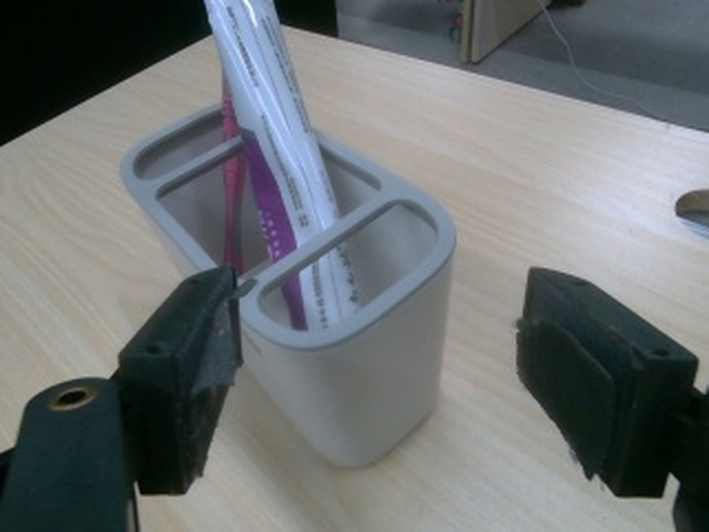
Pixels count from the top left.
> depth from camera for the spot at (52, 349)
around 285 millimeters
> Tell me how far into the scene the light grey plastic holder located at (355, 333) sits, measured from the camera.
around 141 millimeters
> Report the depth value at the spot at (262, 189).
around 202 millimeters
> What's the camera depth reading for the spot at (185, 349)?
around 68 millimeters
